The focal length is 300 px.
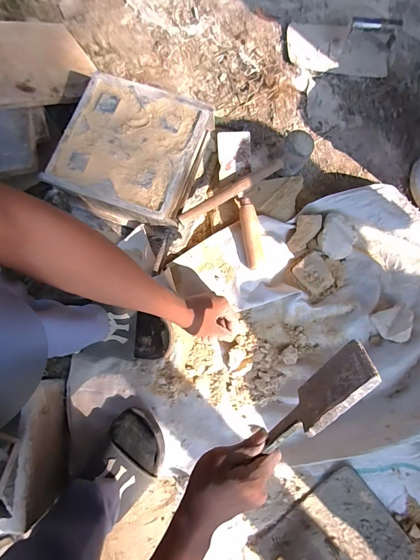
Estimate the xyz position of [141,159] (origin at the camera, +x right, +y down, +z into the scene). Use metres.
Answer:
(-0.119, -0.208, 0.512)

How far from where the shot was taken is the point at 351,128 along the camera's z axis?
655 millimetres

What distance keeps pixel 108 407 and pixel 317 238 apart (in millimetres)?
512

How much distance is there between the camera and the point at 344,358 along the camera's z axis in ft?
1.022

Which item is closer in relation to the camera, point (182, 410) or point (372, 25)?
point (182, 410)

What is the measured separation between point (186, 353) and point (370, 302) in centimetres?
36.1

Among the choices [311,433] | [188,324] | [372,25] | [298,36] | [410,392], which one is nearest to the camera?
[311,433]

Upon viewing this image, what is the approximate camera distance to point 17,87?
589 mm

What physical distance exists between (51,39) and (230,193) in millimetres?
579

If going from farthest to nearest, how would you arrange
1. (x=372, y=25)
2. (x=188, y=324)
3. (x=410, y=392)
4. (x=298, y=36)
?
(x=298, y=36) → (x=372, y=25) → (x=410, y=392) → (x=188, y=324)

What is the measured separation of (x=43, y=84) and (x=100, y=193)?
33.2 cm

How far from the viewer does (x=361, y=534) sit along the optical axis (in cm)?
49.2

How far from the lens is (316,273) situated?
1.873 ft

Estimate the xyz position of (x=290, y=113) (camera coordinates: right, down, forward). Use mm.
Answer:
(181, -374, 666)

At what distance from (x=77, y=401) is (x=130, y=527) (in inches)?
9.34

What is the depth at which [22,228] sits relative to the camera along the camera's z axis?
257mm

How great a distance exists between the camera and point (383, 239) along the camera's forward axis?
594 millimetres

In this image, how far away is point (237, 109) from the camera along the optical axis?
0.671 metres

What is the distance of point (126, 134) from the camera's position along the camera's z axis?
519 millimetres

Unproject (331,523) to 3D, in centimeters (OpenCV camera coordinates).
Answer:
(20.3, 40.7, 49.5)

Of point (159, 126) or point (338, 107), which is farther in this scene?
point (338, 107)

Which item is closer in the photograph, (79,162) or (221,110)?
(79,162)

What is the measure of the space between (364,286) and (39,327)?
22.07 inches
